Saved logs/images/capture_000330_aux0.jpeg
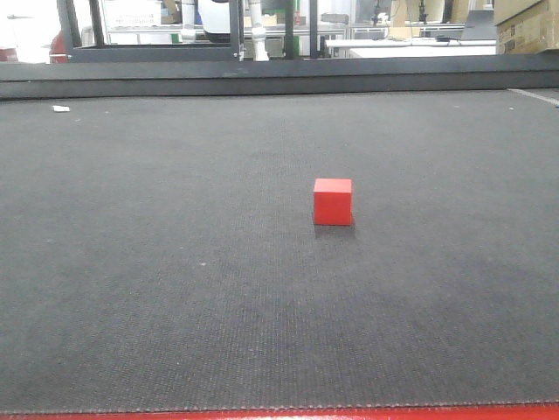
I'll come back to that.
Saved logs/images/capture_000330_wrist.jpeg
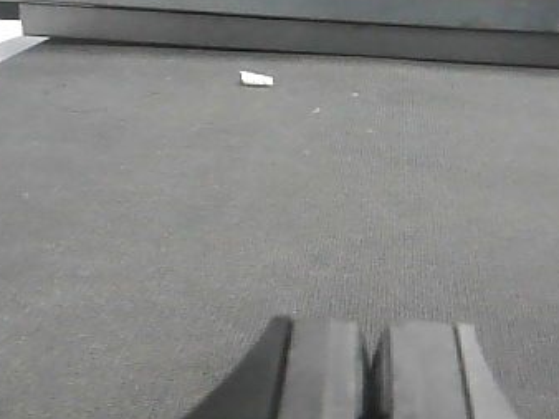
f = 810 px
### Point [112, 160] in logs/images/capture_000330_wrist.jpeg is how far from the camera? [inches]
24.5 inches

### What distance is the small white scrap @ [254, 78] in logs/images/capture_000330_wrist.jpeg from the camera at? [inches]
32.6 inches

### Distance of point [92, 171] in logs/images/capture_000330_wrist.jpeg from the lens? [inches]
23.6 inches

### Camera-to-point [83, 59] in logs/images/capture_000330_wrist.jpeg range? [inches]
36.1 inches

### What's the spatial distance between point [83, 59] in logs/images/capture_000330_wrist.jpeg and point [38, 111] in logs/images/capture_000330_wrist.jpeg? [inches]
7.8 inches

